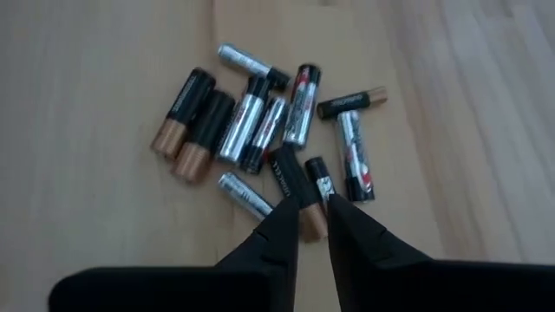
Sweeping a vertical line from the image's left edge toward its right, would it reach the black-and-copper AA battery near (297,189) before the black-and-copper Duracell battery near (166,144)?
no

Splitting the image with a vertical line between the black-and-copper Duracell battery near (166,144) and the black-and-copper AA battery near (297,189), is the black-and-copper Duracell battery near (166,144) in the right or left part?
left

